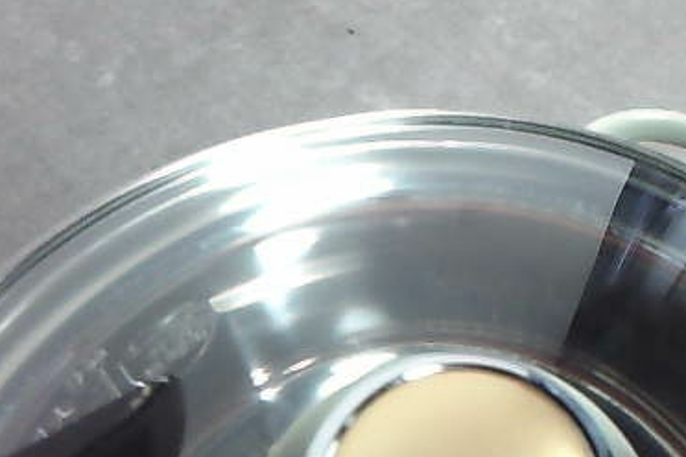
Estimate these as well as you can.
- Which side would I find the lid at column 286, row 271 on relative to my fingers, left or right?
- With the gripper as reference, the lid at column 286, row 271 sits to the left.
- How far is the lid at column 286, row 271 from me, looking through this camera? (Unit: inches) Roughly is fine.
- The z-distance from the camera to the lid at column 286, row 271 is 9 inches.
